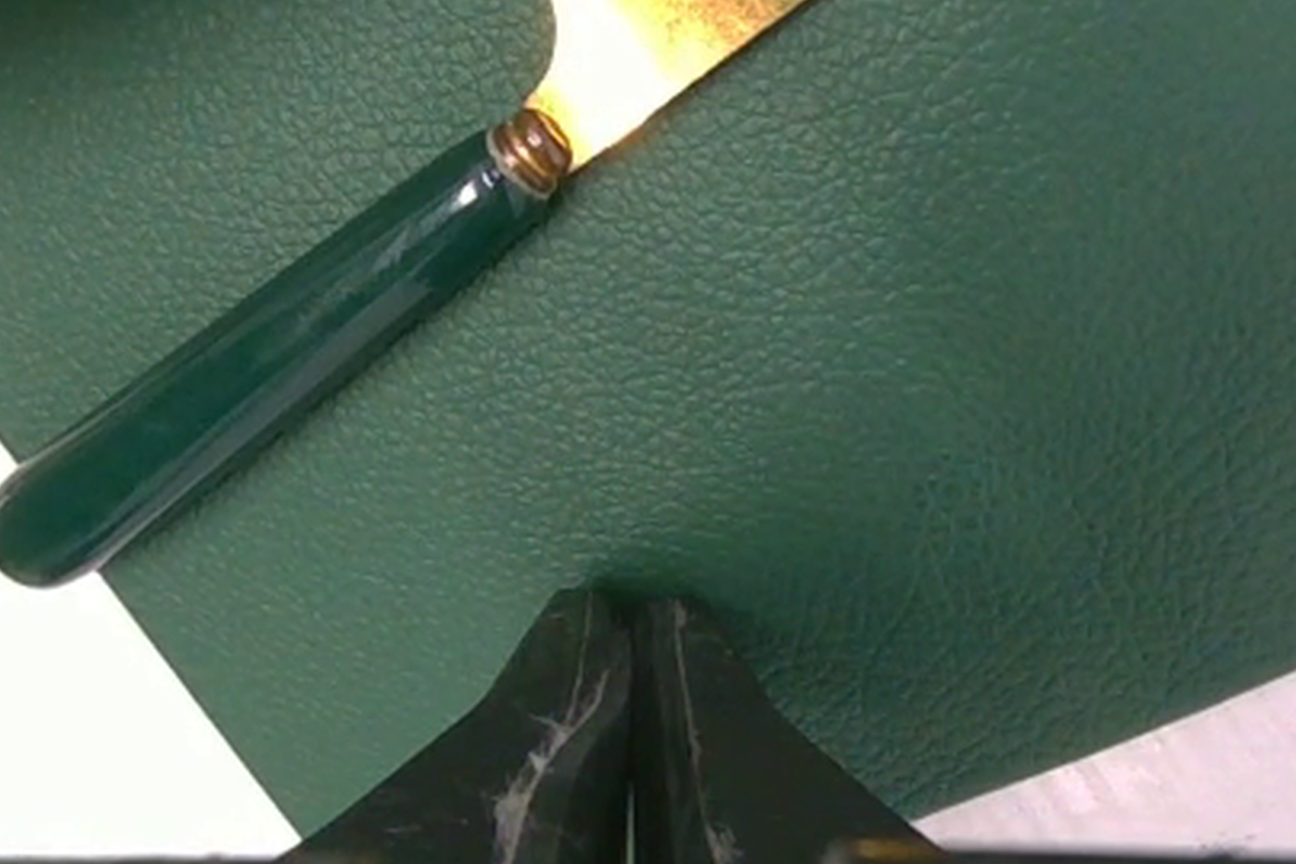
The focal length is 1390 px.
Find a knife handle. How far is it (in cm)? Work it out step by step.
Position in the image: (174, 433)
Endpoints: (243, 303), (315, 400)
Size in the image = √((315 - 243)² + (400 - 303)²) = 121 px
True size ≈ 1.2 cm
Distance from the camera = focal length · true size / size in the image = 1390 · 1.2 / 121 = 13.8 cm
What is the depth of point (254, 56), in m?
0.14
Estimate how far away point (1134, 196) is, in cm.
12.3
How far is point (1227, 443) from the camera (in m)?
0.13
